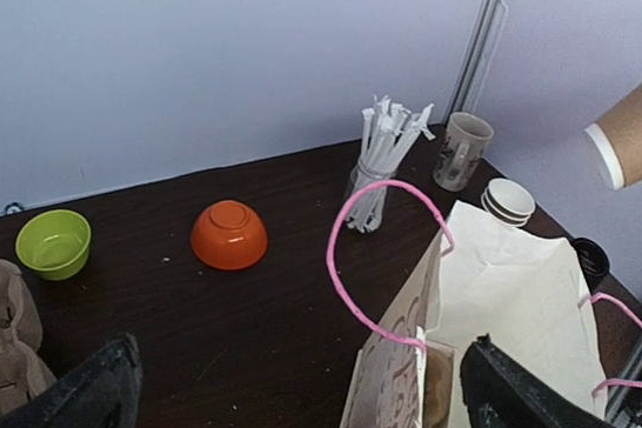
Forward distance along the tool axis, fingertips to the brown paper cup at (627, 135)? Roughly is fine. ~173mm
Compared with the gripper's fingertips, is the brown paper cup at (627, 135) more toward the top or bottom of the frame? top
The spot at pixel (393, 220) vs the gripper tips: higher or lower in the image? higher
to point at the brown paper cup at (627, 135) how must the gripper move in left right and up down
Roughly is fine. 265mm to the right, then 6mm up
